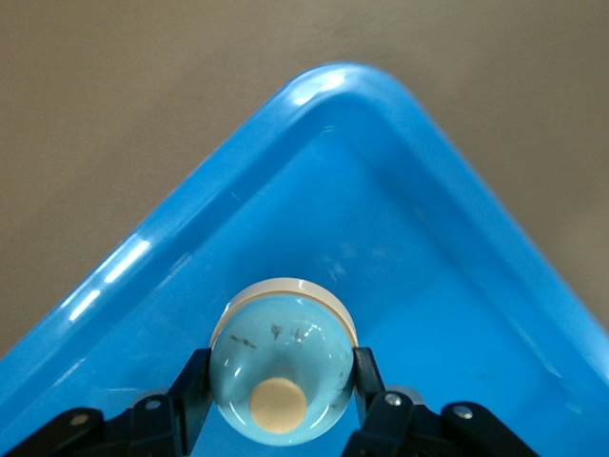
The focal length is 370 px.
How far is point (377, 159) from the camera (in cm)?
18.3
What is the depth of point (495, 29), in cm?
18.3
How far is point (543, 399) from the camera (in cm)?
21.1
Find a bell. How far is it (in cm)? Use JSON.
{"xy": [278, 366], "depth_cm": 12.8}
